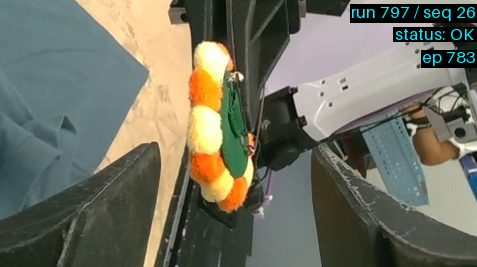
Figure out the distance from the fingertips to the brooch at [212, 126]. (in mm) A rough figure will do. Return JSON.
{"estimate_mm": 14}
